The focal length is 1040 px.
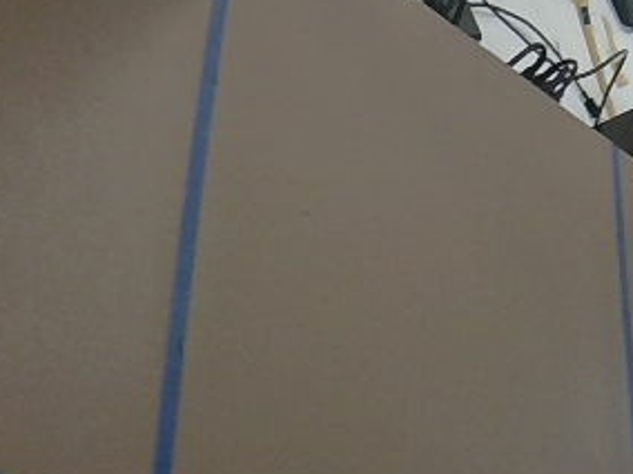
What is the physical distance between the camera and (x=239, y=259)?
505mm

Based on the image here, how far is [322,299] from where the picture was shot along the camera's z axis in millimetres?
537

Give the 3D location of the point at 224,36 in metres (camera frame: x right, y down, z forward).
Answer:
(-0.048, -0.105, 0.549)

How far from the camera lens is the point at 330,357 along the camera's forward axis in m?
0.529

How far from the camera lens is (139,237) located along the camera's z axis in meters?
0.467

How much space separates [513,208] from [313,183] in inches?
7.38

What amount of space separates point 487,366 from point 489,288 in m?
0.052

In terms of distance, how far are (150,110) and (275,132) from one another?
0.257ft

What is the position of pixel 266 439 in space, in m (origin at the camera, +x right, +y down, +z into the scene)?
(-0.023, 0.093, 0.480)

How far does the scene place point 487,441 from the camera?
1.971 feet

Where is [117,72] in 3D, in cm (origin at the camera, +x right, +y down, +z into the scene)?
(-9.2, -7.6, 49.1)

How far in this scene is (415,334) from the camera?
584 mm

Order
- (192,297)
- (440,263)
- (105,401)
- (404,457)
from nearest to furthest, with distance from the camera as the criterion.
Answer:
(105,401)
(192,297)
(404,457)
(440,263)

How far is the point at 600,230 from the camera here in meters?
0.757

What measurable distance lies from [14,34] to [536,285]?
374 millimetres

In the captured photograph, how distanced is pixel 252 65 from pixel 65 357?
0.204 metres

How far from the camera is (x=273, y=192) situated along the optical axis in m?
0.536

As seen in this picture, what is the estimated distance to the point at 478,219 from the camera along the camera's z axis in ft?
2.162

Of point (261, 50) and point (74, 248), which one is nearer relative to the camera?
point (74, 248)

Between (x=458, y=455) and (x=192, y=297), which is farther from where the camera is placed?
(x=458, y=455)

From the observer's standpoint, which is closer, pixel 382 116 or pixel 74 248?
pixel 74 248

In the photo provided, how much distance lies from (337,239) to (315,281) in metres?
0.034

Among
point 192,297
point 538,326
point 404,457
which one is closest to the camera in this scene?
point 192,297
